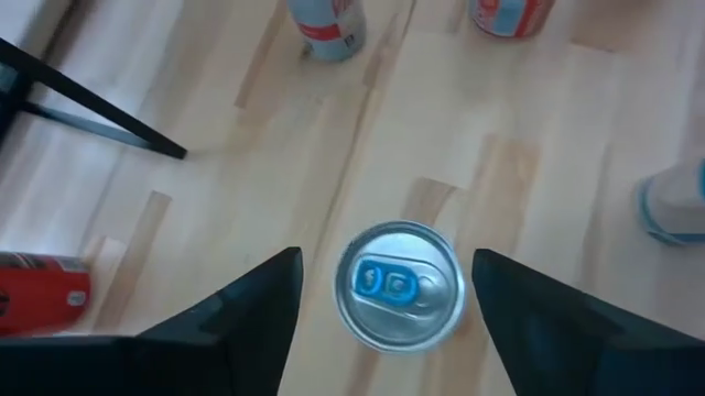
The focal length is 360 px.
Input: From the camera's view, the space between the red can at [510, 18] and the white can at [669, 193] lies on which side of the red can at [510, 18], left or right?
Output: Right.
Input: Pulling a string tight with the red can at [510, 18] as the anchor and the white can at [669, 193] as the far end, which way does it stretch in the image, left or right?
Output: Right.
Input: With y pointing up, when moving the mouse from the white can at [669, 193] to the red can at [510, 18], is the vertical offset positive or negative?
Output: Positive.
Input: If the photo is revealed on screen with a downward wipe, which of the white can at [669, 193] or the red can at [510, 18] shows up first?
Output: The red can.
